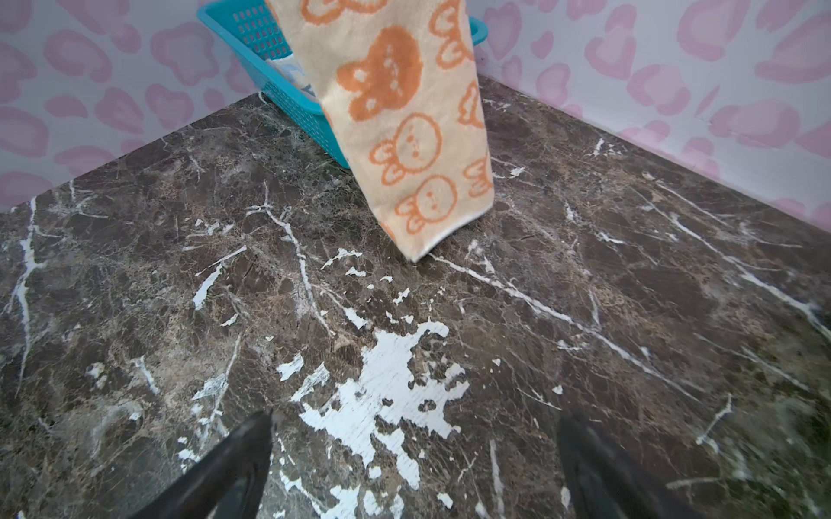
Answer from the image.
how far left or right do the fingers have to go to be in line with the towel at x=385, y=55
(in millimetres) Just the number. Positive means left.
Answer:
+16
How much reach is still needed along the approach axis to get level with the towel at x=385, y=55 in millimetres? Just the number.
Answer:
178
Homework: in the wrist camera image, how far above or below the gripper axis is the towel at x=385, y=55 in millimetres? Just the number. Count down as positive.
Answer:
-115
